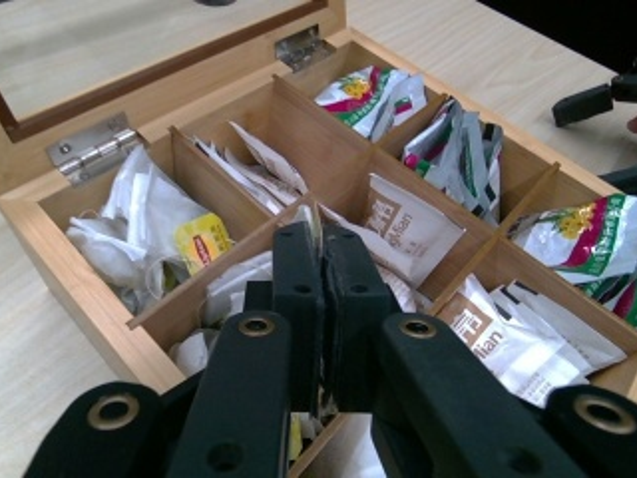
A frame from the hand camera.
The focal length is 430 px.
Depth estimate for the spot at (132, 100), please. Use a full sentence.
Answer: The estimated depth of the spot at (132, 100) from the camera is 19.0 centimetres.
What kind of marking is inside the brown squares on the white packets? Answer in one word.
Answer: Text
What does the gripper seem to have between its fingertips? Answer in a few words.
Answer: Something thin and pale
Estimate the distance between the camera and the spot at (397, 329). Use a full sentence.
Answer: The spot at (397, 329) lies at roughly 7.4 centimetres from the camera.
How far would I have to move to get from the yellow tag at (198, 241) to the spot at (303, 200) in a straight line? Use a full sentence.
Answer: The direct distance between the yellow tag at (198, 241) and the spot at (303, 200) works out to 4.9 centimetres.
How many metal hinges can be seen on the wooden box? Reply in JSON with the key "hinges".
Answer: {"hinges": 2}
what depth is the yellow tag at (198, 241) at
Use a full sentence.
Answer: The yellow tag at (198, 241) appears at a camera distance of 18.1 centimetres.
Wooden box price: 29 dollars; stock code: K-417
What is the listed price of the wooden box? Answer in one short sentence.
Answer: The wooden box is priced at 29 dollars.
